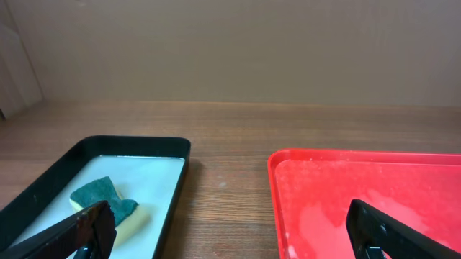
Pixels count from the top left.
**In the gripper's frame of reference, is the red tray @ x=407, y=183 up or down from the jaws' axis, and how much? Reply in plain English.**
The gripper should go 6.0 inches down.

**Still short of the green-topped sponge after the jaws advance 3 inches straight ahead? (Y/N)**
Y

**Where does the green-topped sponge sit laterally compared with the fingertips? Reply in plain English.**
It's 6.6 inches to the left.

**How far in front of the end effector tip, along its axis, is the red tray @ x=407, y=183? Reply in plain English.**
Something like 8.2 inches.

